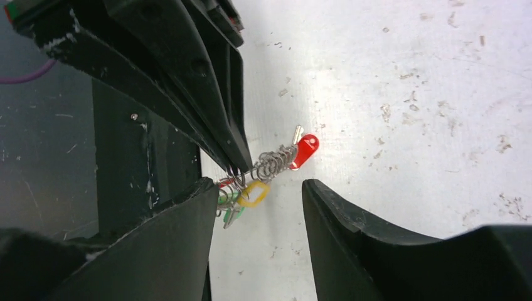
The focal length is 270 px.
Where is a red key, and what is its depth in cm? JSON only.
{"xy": [309, 142], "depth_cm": 32.2}
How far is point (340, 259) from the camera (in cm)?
8.0
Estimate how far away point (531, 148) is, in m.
0.302
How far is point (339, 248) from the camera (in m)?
0.082
